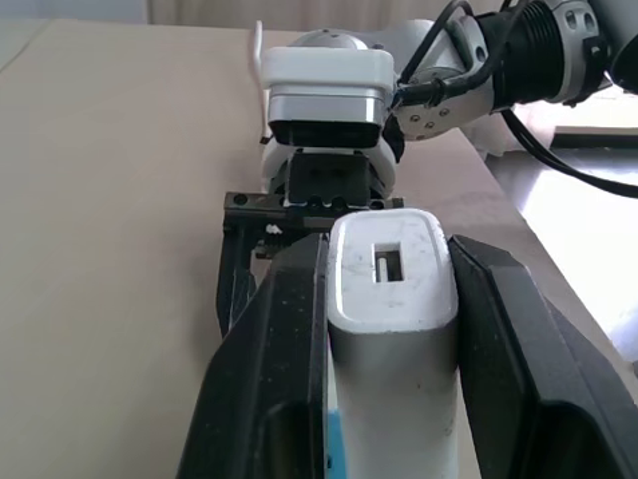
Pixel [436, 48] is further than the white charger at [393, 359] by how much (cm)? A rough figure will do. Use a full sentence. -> The difference in camera distance, pixel [436, 48] minus the white charger at [393, 359], is 18 cm.
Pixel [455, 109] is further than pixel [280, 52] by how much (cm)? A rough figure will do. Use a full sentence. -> The difference in camera distance, pixel [455, 109] minus pixel [280, 52], is 11 cm.
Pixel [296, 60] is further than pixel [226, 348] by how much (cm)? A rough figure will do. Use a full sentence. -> The difference in camera distance, pixel [296, 60] minus pixel [226, 348], is 11 cm.
